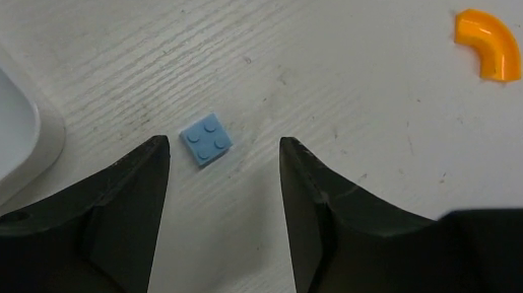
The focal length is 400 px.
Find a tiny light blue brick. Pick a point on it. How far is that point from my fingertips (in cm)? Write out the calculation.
Where the fingertips would meet: at (229, 145), depth ≈ 14.9 cm
Tiny light blue brick: at (207, 141), depth ≈ 16.2 cm
Forward = object depth − fingertip depth = 16.2 − 14.9 = 1.3 cm
Right of the fingertips ≈ -0.9 cm
Down from the fingertips ≈ 0.0 cm
Straight-line distance = √(forward² + right² + down²) = √(1.3² + (-0.9)² + 0.0²) = 1.6 cm
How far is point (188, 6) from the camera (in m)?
0.179
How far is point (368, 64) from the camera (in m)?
0.193
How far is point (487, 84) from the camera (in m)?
0.207
